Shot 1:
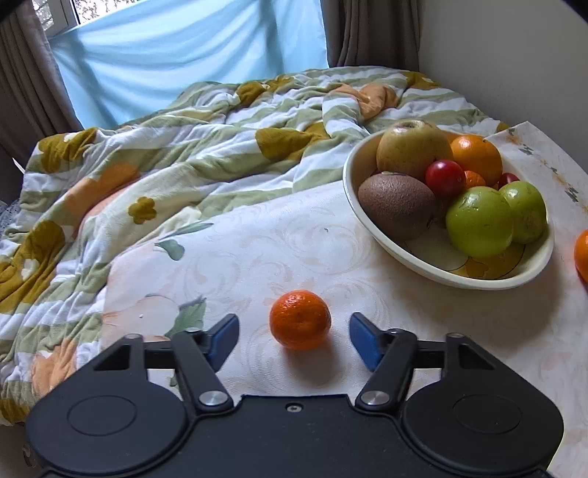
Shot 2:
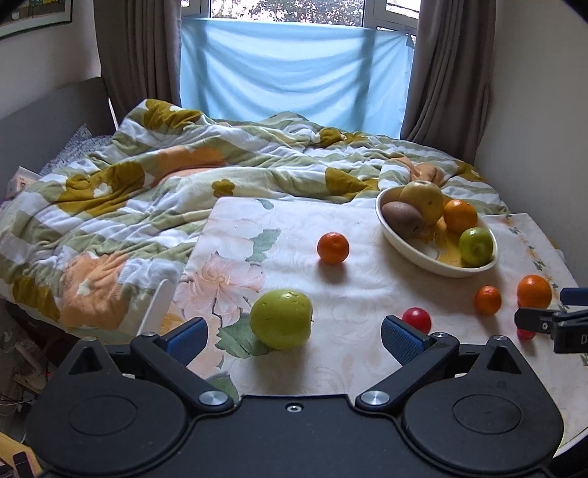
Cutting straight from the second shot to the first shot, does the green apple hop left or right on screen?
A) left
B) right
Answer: B
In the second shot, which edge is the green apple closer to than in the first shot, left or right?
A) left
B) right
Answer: A
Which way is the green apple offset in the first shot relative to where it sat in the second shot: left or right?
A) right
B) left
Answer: A
